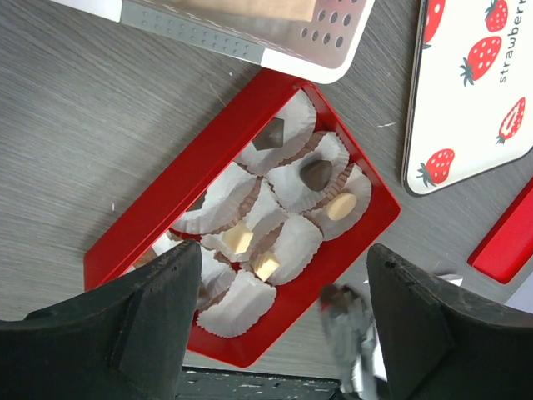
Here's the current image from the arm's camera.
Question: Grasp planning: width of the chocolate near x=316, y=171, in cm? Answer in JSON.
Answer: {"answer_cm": 3.2}

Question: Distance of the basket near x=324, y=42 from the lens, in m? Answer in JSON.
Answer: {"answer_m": 0.260}

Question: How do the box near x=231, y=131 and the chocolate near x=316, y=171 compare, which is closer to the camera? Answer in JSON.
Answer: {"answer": "box"}

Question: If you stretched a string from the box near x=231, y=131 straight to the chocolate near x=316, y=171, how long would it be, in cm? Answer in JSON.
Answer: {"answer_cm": 11.1}

